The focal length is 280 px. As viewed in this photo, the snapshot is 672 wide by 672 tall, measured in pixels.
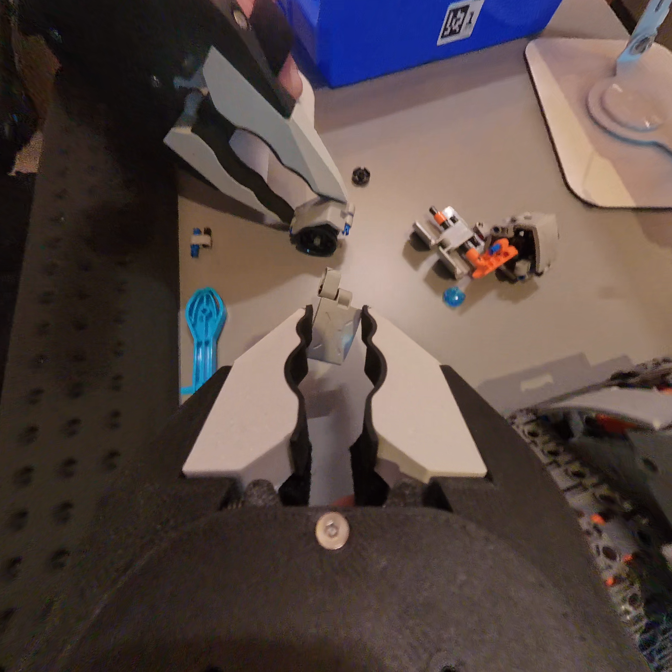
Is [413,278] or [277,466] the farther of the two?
[413,278]

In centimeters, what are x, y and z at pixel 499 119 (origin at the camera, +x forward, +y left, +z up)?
(27.9, -16.2, 21.4)

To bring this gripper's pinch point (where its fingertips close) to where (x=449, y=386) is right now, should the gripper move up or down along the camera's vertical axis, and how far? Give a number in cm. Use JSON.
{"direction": "down", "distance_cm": 3.0}

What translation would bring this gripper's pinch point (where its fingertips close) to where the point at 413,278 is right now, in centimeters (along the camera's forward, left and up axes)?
(7.1, -6.1, 3.1)

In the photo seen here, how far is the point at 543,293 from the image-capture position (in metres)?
0.223

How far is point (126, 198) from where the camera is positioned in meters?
0.212

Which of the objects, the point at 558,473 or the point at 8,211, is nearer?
the point at 558,473

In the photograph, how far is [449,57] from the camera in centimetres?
30.2

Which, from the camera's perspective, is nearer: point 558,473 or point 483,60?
point 558,473

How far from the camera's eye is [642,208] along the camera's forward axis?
25.2 centimetres

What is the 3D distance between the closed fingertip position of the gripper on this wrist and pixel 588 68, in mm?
407

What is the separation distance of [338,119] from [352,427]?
0.927 feet

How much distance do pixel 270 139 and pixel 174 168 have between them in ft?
0.442

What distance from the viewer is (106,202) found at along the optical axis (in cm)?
20.9

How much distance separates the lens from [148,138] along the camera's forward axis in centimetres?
17.2

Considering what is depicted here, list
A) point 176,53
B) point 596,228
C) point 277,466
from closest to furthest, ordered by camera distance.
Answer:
point 277,466
point 176,53
point 596,228

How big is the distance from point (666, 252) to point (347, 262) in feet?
0.890

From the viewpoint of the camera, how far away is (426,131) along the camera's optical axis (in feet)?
0.888

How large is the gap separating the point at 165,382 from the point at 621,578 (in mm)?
232

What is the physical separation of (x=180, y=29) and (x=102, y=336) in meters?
0.165

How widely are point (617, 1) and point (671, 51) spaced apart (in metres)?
0.101

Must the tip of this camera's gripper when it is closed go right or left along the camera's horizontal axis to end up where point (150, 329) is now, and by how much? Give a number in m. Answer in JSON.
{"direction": "left", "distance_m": 0.123}

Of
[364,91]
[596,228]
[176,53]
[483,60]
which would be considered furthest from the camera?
[483,60]

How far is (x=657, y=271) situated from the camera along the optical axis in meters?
0.233

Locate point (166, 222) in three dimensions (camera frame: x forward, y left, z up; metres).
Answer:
(0.217, 0.131, 0.088)

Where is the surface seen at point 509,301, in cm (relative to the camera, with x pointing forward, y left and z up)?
(22.0, -13.6, 2.7)

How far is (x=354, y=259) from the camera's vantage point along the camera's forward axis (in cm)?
22.7
